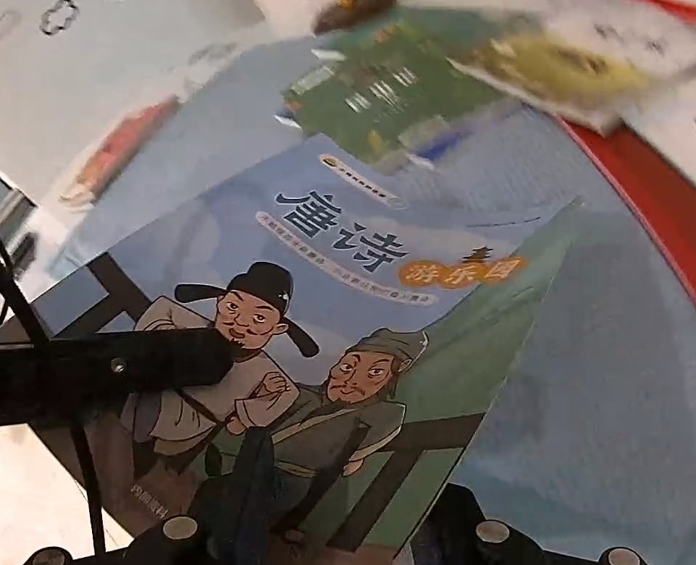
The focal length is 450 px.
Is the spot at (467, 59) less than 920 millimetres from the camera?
Yes
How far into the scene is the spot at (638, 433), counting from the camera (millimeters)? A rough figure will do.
Around 156 millimetres
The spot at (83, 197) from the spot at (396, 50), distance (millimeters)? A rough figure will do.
Around 503 millimetres
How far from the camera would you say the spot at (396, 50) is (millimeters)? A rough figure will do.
Around 429 millimetres
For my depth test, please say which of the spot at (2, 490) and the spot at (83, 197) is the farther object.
The spot at (2, 490)
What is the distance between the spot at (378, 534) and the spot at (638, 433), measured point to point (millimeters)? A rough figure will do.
Around 138 millimetres
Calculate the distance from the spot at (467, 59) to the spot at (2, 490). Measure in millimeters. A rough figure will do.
Around 2430 millimetres
